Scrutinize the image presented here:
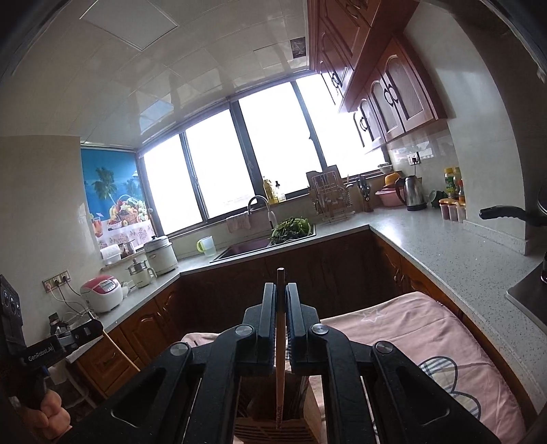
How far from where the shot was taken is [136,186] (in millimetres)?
2032

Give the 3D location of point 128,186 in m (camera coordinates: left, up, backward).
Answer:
(1.684, 0.539, -1.897)

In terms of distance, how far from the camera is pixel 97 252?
1252 millimetres

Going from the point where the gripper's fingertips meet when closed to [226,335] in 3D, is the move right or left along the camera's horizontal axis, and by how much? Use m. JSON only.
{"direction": "left", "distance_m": 0.021}

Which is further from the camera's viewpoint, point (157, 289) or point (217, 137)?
point (217, 137)

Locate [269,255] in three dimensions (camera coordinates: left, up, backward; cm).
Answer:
(5.2, -13.6, -136.4)

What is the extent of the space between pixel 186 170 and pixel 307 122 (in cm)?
139.4

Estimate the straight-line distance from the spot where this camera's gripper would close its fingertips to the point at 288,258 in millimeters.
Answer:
1230

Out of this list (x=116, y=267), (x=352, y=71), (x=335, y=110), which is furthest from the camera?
(x=335, y=110)

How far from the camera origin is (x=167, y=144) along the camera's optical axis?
6.822 feet

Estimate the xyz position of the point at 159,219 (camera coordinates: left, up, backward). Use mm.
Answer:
(1446, 183, -2288)

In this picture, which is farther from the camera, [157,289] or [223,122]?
[223,122]

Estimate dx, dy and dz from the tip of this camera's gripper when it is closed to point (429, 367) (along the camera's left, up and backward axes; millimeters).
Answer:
(-285, -215, -130)

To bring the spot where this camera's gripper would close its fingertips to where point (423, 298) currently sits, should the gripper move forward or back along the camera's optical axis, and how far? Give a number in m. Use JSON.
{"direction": "forward", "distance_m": 0.335}

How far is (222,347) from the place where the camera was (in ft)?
0.215

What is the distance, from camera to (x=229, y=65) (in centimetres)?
128.9

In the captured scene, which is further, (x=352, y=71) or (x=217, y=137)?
(x=217, y=137)

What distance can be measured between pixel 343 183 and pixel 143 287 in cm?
176.5

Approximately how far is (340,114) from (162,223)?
2.311m

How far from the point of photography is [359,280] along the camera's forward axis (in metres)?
1.304

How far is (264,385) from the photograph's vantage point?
243 millimetres

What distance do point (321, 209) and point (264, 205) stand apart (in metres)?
0.531

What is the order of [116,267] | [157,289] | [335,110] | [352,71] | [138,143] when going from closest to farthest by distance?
1. [352,71]
2. [157,289]
3. [116,267]
4. [335,110]
5. [138,143]

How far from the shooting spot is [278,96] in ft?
5.991

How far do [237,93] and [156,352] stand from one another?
2390 millimetres

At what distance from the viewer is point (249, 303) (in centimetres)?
147.2

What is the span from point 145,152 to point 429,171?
2899 mm
